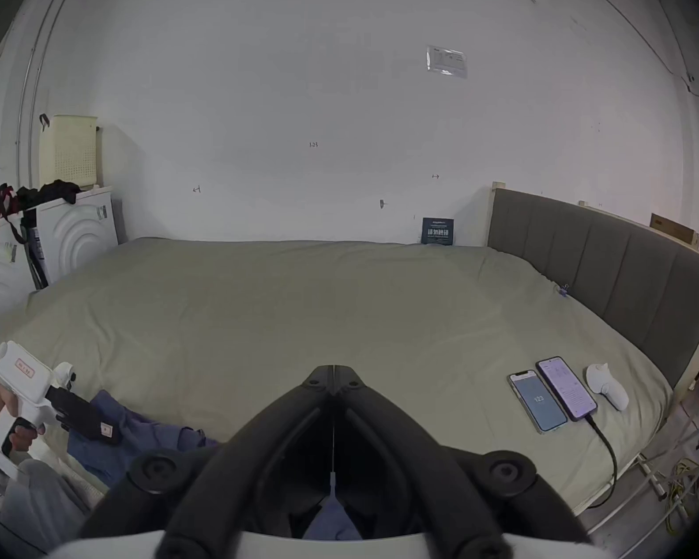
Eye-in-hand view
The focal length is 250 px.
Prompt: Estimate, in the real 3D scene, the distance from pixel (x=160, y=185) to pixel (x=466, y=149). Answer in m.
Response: 1.673

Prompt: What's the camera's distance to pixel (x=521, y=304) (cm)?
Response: 60.6

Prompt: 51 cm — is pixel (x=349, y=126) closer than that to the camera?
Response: no

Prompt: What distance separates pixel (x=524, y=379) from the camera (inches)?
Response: 15.2

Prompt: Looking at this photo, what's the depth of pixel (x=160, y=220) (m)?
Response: 1.155

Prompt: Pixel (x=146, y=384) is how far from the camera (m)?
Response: 0.319

